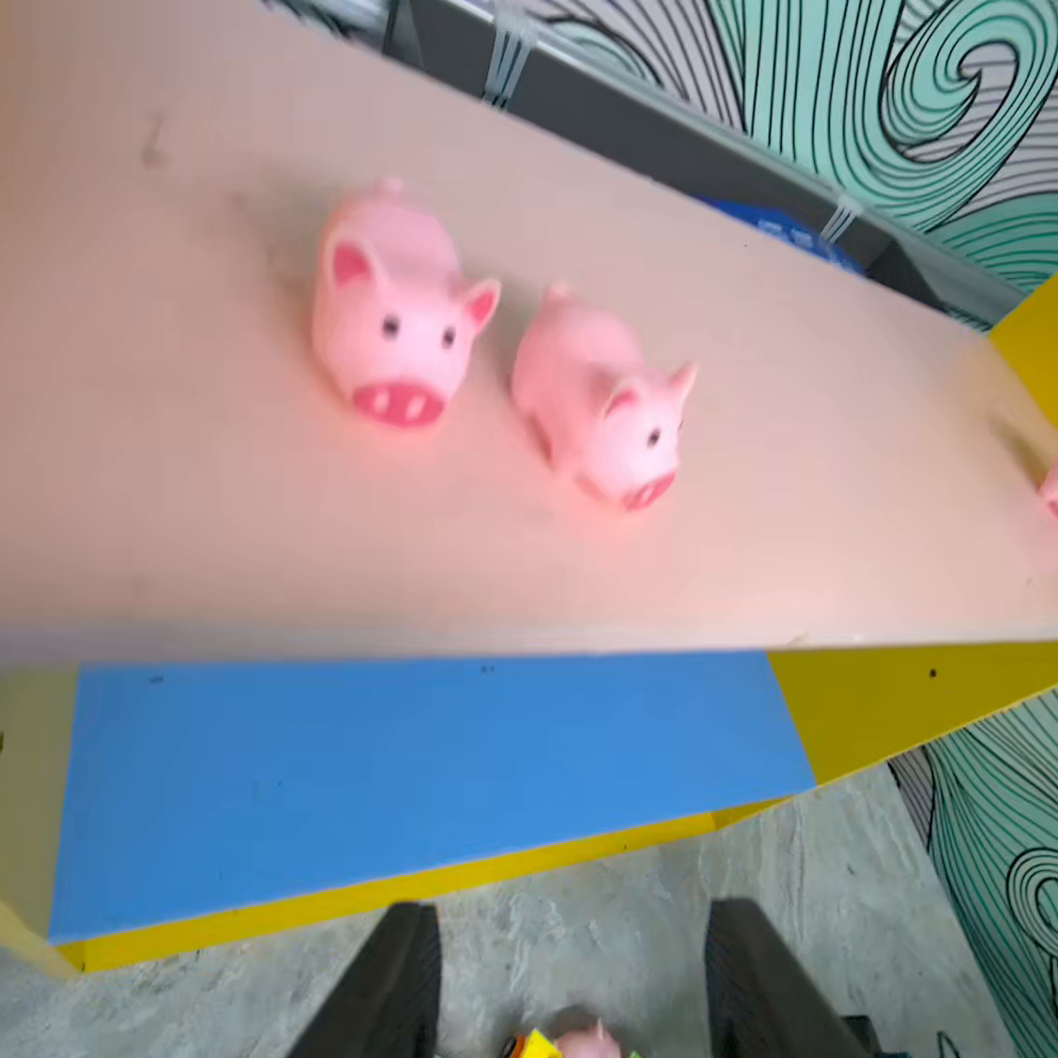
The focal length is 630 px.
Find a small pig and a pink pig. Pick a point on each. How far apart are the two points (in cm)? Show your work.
Small pig: pixel (599, 405), depth ~ 13.3 cm
Pink pig: pixel (399, 314), depth ~ 11.4 cm
Gap across the image ~ 3.8 cm
Depth gap = 13.3 - 11.4 = 1.9 cm
Straight-line distance = sqrt(gap across the image**2 + depth gap**2) = sqrt(3.8**2 + 1.9**2) = 4.2 cm
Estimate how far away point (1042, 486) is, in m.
0.301
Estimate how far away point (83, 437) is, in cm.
9.9
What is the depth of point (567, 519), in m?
0.142
